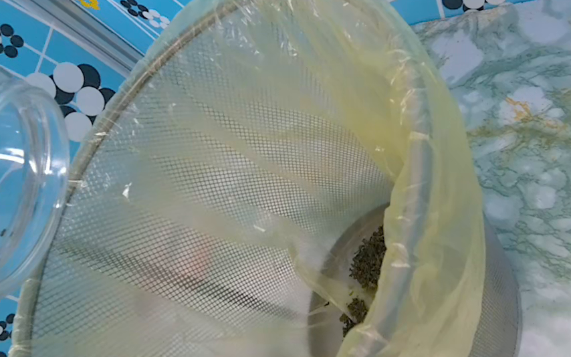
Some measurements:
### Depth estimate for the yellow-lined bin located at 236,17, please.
11.5 inches

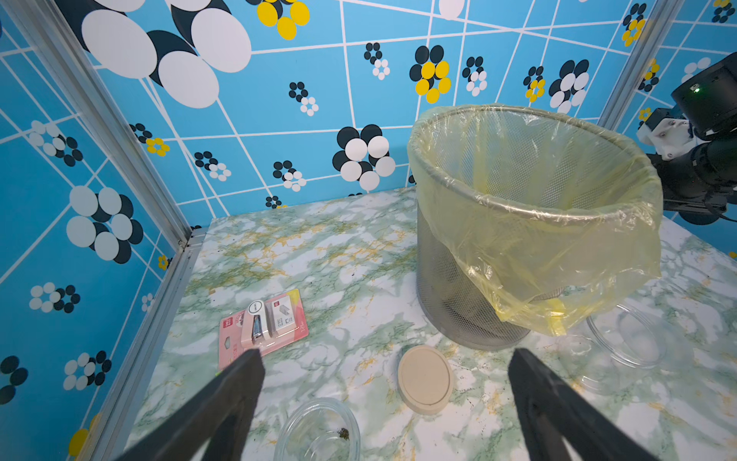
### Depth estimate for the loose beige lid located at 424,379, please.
14.6 inches

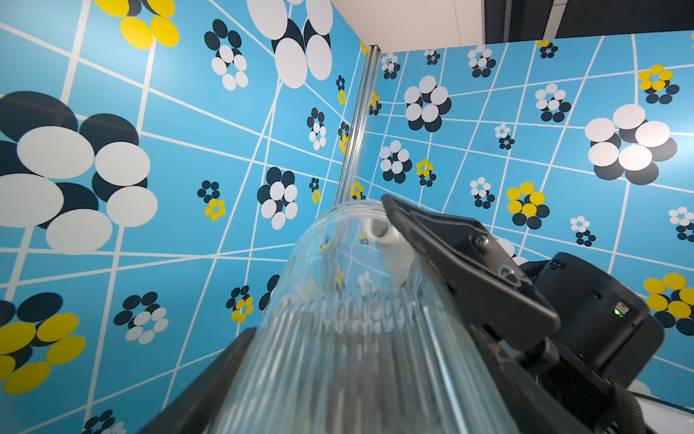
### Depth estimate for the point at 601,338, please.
5.8 inches

